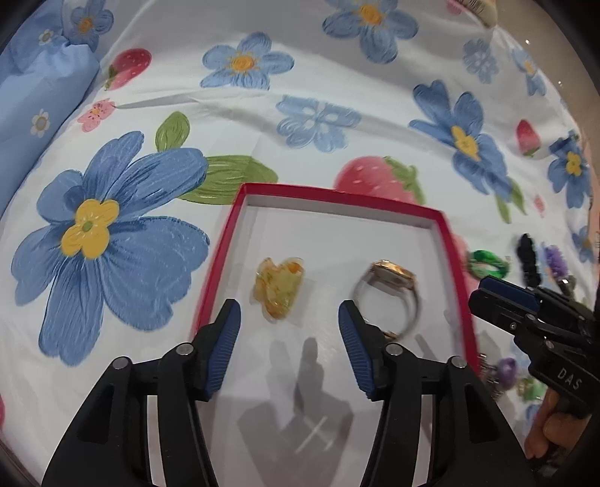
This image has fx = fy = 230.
what's the real distance the point at x=417, y=103 to the point at x=347, y=94
Use a full sentence. Answer: A string stretched from the point at x=417, y=103 to the point at x=347, y=94 would measure 0.150 m.
The point at x=279, y=279 to the point at x=325, y=52, how far? Use a full sentence. Answer: distance from the point at x=279, y=279 to the point at x=325, y=52 is roughly 0.361 m
From where this photo was taken, how far away is the point at x=417, y=103? Use a full sentence. Answer: Along the camera's viewing axis, the point at x=417, y=103 is 0.316 m out.
Of the two, the point at x=347, y=94 and the point at x=121, y=338, which is closest to the camera? Use a full sentence. Answer: From the camera's viewpoint, the closer of the point at x=347, y=94 and the point at x=121, y=338 is the point at x=121, y=338.
Which is further off, the point at x=279, y=279 or the point at x=132, y=82? Use a full sentence. Answer: Between the point at x=279, y=279 and the point at x=132, y=82, the more distant from the lens is the point at x=132, y=82.
What is the distance between the camera and the point at x=325, y=52? Use a full sentence. Answer: From where the picture was taken, the point at x=325, y=52 is about 0.274 m away.
Not the pixel distance, the real one: how far is the point at x=132, y=82 from the point at x=410, y=91? Use a full sentence. Answer: From the point at x=132, y=82 to the point at x=410, y=91 it is 0.505 m.
